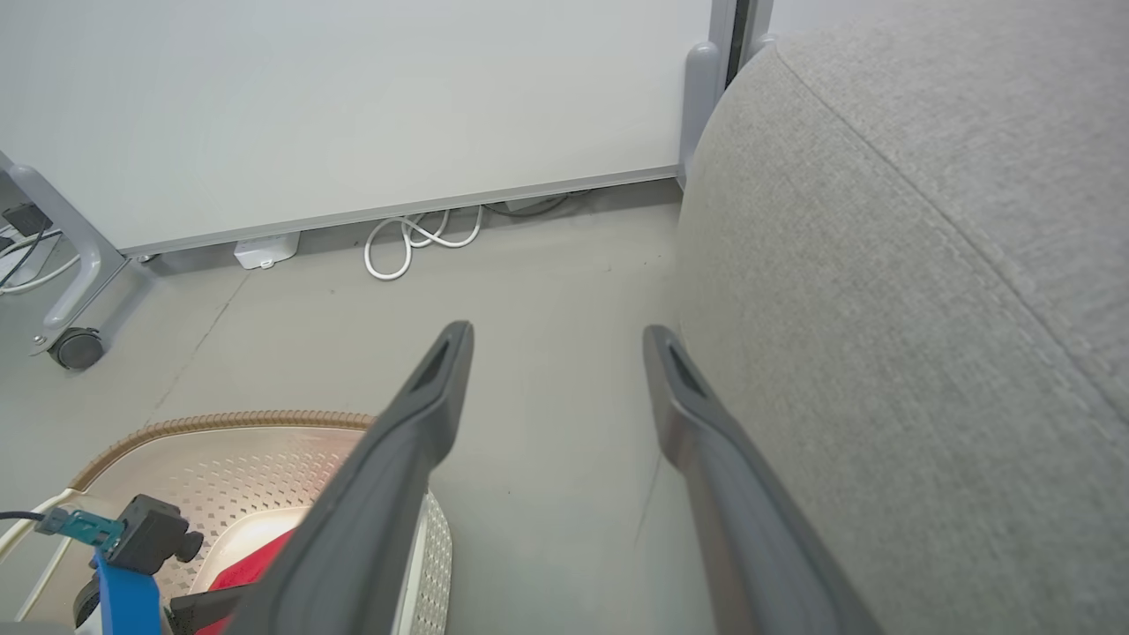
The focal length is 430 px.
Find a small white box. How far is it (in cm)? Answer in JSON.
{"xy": [264, 252], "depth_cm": 71.5}
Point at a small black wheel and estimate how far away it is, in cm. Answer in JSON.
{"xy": [77, 349], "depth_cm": 59.8}
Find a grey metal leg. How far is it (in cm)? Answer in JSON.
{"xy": [88, 264], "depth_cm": 65.0}
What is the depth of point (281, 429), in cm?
33.2
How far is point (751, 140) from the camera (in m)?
0.234
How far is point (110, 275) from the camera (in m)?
0.668
